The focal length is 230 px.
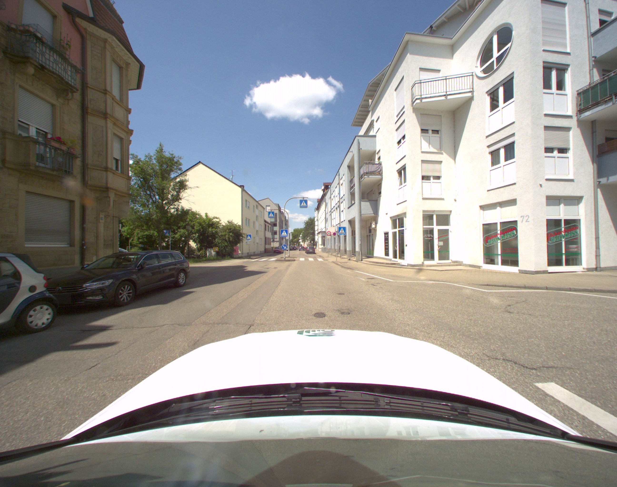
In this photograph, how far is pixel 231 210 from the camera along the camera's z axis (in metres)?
32.2

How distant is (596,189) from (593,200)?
20.7 inches

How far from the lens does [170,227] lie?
2295cm

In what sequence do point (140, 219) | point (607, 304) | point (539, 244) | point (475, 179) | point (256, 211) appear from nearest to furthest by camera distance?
point (607, 304)
point (539, 244)
point (475, 179)
point (140, 219)
point (256, 211)

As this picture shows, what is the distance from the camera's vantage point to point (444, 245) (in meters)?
16.7

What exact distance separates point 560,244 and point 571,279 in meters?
2.45

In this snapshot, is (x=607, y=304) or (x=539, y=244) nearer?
(x=607, y=304)

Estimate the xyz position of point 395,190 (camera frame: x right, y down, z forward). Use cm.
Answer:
(571, -355, 1591)

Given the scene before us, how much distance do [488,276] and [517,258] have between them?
199cm

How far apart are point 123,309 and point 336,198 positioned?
27.9 m

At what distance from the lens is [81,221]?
9.39 m

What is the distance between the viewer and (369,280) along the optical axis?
33.0 feet

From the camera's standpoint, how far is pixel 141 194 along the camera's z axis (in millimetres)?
20560

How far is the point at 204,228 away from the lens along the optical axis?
2797 cm

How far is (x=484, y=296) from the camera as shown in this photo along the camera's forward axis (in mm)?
6677

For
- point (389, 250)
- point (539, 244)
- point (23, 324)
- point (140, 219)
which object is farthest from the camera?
point (140, 219)

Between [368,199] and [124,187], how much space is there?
18.4 m

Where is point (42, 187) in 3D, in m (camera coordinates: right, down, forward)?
(-9.41, -1.87, 8.02)

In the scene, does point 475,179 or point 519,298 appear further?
point 475,179

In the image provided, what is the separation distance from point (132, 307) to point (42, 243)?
5.44 metres

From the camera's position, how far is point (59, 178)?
7962mm

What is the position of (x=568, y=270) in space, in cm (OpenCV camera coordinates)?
(1109, 123, 1003)

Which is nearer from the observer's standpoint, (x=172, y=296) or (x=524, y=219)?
(x=172, y=296)
